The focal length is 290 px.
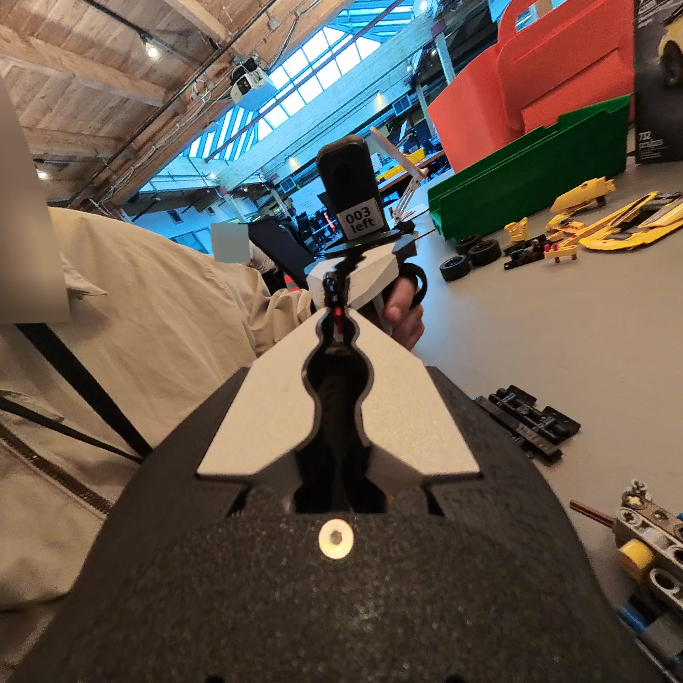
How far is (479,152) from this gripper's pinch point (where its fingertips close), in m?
0.824

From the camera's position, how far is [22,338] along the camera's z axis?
228 millimetres

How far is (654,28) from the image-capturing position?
358 millimetres

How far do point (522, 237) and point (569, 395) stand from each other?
12.08 inches

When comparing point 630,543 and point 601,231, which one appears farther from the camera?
point 601,231

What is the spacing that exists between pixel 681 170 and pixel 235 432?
61.1cm

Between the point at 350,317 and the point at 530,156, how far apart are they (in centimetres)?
52.8

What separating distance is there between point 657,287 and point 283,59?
5714 mm

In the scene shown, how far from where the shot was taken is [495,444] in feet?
0.230

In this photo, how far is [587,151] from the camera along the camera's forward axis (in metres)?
0.446

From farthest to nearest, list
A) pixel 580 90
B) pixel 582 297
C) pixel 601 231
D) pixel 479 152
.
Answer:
pixel 479 152 > pixel 580 90 > pixel 601 231 > pixel 582 297

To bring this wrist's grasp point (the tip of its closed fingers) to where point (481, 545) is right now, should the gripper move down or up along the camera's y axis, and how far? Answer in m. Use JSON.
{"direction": "down", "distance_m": 0.050}

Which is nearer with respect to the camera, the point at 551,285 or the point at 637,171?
the point at 551,285

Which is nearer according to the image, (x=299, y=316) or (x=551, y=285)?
(x=551, y=285)

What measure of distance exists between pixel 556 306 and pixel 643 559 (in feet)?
0.777

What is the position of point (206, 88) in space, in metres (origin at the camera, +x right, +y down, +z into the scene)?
(-1.971, -3.690, 4.184)

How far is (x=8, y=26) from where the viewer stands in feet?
8.297

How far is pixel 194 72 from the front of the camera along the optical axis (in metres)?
4.177

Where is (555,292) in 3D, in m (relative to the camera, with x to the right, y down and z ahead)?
(0.228, -0.052, 0.305)

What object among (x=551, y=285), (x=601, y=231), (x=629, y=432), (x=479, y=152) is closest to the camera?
(x=629, y=432)

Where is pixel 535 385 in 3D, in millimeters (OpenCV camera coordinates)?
(152, 35, 224)

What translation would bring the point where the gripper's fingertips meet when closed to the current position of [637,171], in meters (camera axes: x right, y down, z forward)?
(0.451, -0.243, 0.283)

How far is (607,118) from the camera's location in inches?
16.52

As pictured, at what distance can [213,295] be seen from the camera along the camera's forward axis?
36.1 centimetres

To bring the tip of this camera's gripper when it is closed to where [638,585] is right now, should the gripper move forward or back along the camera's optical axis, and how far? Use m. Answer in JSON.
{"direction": "back", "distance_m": 0.034}

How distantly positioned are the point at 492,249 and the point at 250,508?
0.474 m

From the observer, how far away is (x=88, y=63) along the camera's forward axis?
3179 mm
